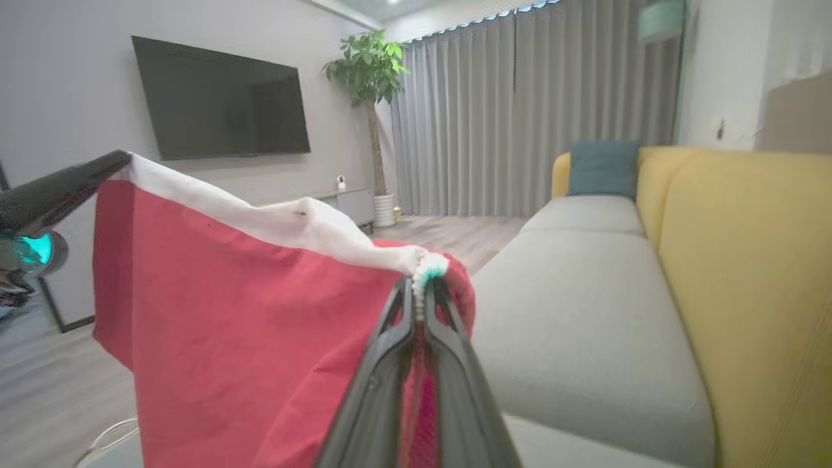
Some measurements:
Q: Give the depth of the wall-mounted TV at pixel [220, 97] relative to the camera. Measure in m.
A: About 2.25m
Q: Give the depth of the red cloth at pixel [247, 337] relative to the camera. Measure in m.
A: About 0.18m
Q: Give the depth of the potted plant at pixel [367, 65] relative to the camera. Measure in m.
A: About 3.11m
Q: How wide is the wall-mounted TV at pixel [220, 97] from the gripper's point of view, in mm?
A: About 739mm
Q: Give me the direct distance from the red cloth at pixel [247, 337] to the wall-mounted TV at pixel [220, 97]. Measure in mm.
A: About 2731mm
